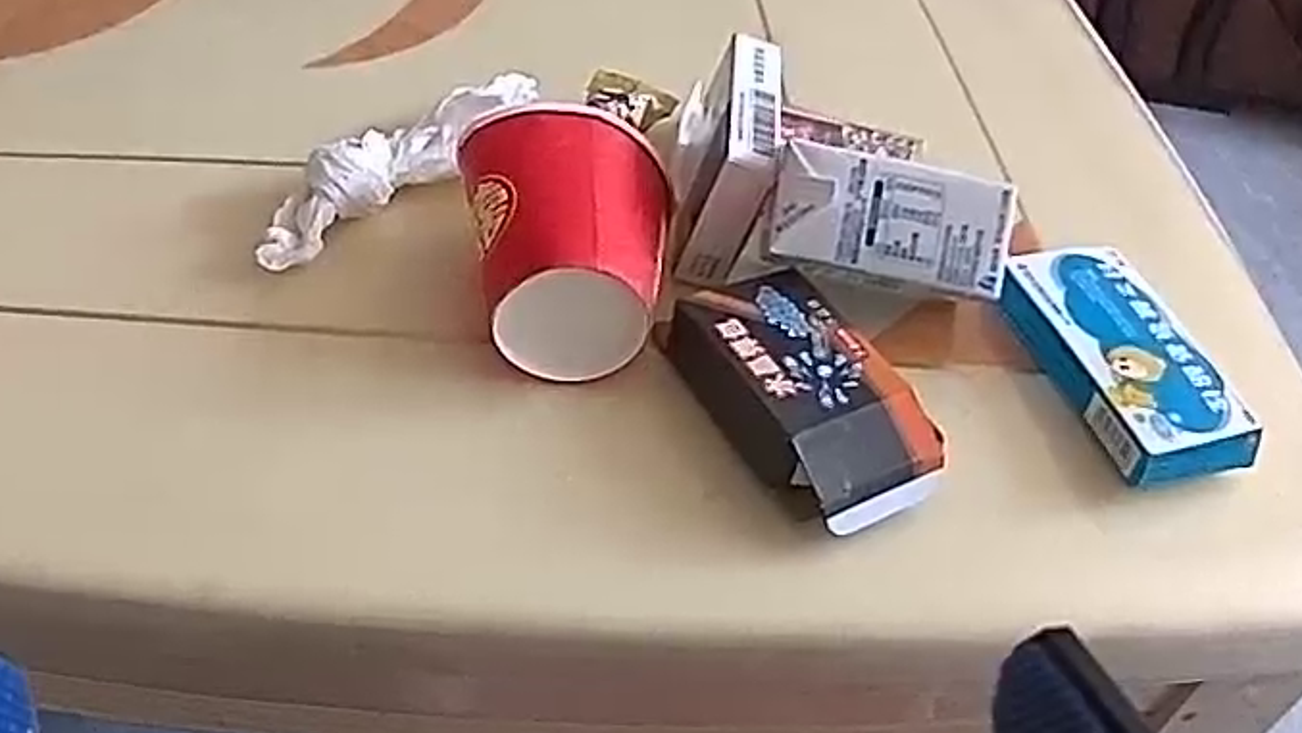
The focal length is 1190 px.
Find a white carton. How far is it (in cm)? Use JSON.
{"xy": [887, 222], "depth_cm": 38.9}
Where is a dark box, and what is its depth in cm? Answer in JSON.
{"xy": [801, 395], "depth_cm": 36.5}
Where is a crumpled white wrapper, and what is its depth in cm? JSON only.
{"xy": [377, 183], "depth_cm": 44.9}
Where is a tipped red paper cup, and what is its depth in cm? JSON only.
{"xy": [560, 241], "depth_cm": 37.7}
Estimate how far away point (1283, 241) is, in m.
1.286
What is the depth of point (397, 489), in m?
0.369
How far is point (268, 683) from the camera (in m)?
0.349
